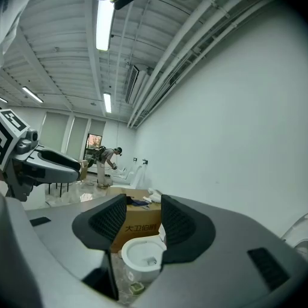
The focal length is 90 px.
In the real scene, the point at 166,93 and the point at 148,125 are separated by 3.8 feet, point to point.
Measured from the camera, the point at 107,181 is 9.3 feet away.
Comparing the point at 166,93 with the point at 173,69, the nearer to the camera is the point at 173,69.
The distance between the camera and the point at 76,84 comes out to 5.4 feet.
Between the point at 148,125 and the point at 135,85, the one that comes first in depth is the point at 135,85.
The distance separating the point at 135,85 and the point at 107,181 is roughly 9.8 feet.
